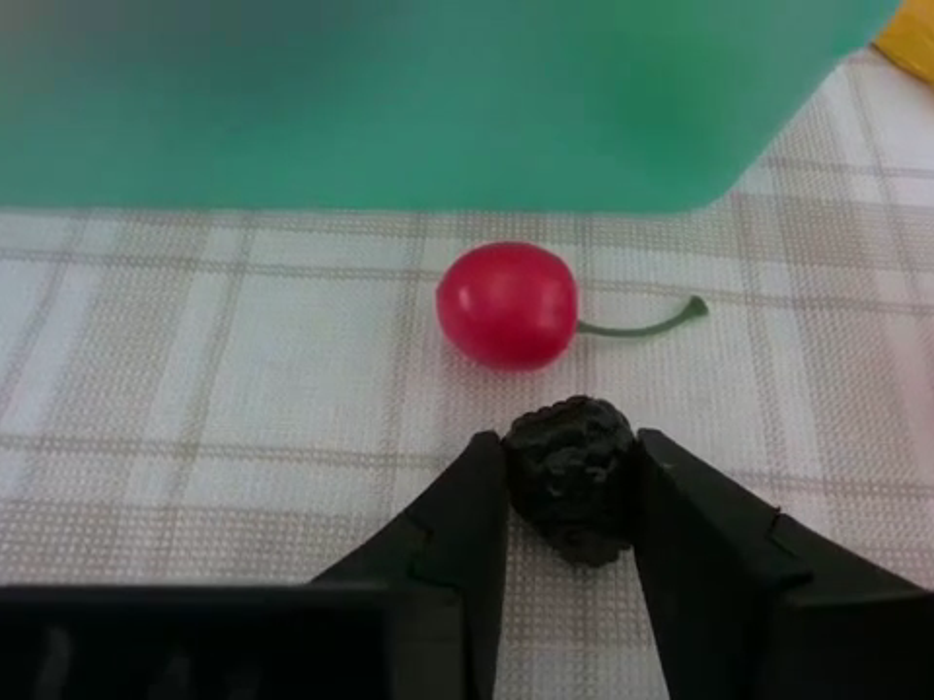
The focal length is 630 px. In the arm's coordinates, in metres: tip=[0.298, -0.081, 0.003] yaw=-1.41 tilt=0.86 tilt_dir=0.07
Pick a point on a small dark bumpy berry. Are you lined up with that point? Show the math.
Small dark bumpy berry: at (571, 473)
Spot straight below the gripper: (554, 466)
Offset right in the picture ~ 0.000 m
Offset up in the picture ~ -0.004 m
Picture right, in the arm's axes = (cos(yaw), sin(yaw)) = (cos(-1.41), sin(-1.41)) = (0.160, -0.987)
Picture up, in the arm's axes = (-sin(yaw), cos(yaw)) = (0.987, 0.160)
Move = offset right * picture right + offset up * picture up = 0.000 * (0.160, -0.987) + (-0.004) * (0.987, 0.160) = (-0.004, -0.001) m
New position = tip + move = (0.298, -0.081) + (-0.004, -0.001) = (0.294, -0.082) m
Length of the move = sqrt((-0.004)**2 + (-0.001)**2) = 0.004 m
Lined up (within 0.02 m)? 0.004 < 0.02, so yes
